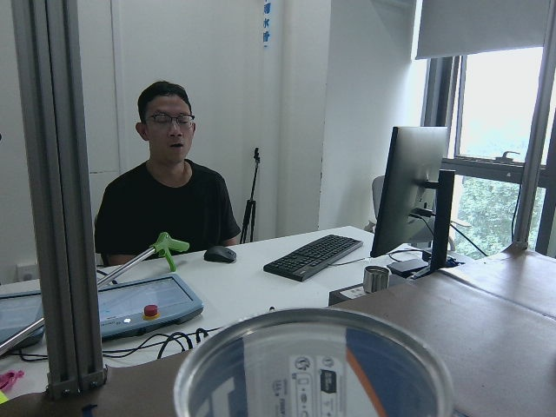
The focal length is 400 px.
Which is further off, the point at (36, 70) or the operator @ (169, 191)?
Options: the point at (36, 70) | the operator @ (169, 191)
Answer:
the operator @ (169, 191)
Find the distance between the point at (131, 313) and the camera.
Options: 35.4in | 72.3in | 17.4in
Answer:
35.4in
Estimate the distance from the camera to the point at (225, 271).
Options: 48.3in | 27.0in
Answer:
48.3in
am i right that the point at (542, 288) is further from camera than the point at (44, 116)
Options: Yes | No
Answer:
Yes
quick check: the point at (455, 375) or the point at (119, 249) closer to cam?
Options: the point at (455, 375) | the point at (119, 249)
Answer:
the point at (455, 375)
I'm wondering how far the operator @ (169, 191) is from the point at (119, 249).
Options: 6.0in | 3.5in | 17.2in | 10.1in
Answer:
10.1in
